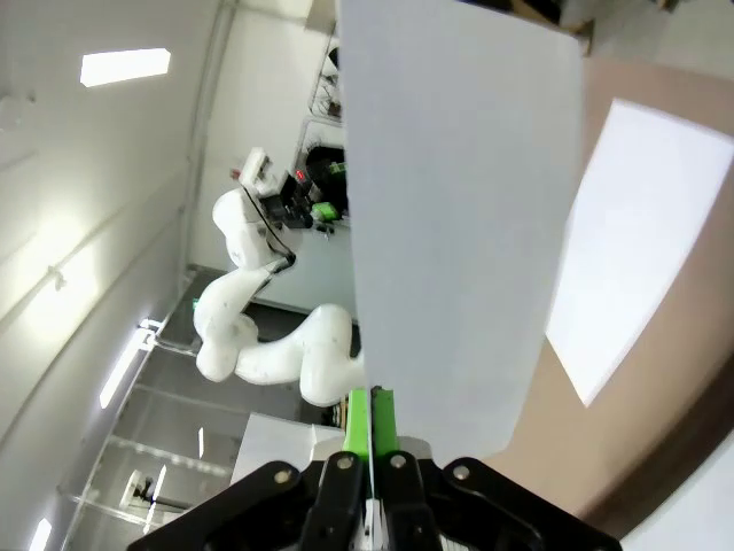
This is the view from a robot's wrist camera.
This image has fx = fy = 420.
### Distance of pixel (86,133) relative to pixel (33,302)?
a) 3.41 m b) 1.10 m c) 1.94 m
b

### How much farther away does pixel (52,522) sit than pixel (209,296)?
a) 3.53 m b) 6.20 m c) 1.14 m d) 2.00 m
c

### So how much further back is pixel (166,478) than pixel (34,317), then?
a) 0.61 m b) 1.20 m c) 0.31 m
b

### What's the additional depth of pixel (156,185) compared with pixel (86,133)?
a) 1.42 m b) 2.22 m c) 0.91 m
a

